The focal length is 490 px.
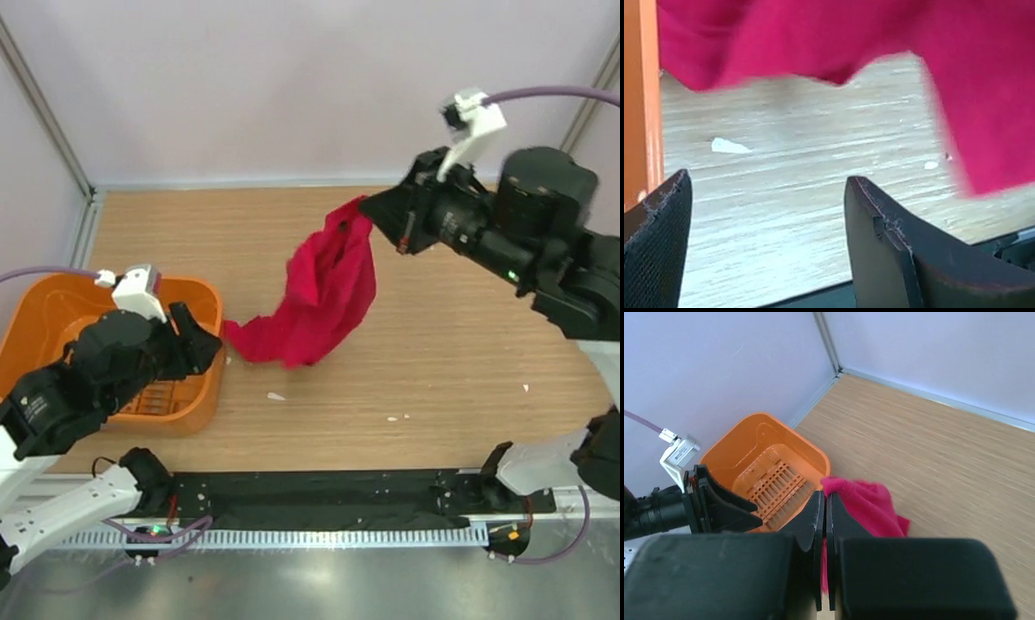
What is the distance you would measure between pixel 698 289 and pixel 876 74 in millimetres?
272

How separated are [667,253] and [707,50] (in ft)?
0.987

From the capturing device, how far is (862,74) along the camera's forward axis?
50.3 cm

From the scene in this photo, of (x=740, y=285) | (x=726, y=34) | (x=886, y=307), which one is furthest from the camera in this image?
(x=740, y=285)

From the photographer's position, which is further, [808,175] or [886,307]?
[808,175]

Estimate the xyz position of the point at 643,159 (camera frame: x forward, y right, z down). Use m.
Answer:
(0.239, -0.093, 0.003)

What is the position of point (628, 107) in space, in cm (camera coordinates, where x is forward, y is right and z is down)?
(25.9, -11.0, -2.6)

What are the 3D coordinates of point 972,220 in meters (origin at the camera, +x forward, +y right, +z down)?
(0.566, 0.158, 0.074)

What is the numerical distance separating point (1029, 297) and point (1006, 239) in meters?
0.580

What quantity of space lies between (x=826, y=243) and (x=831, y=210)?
3.1cm

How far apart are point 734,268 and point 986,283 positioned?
0.377m

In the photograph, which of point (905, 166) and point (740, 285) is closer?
point (740, 285)

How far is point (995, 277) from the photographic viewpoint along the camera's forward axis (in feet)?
0.252

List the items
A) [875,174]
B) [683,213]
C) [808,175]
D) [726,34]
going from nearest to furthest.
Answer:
1. [683,213]
2. [726,34]
3. [808,175]
4. [875,174]

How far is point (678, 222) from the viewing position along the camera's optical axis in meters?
0.126

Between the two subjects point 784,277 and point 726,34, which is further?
point 784,277

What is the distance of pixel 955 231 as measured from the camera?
0.553 m

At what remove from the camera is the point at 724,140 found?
1.400 feet

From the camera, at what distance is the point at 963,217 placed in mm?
560

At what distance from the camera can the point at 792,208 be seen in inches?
17.97

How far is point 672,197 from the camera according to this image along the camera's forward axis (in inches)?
4.94

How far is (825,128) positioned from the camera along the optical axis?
478mm

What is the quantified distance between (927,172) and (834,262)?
0.472ft
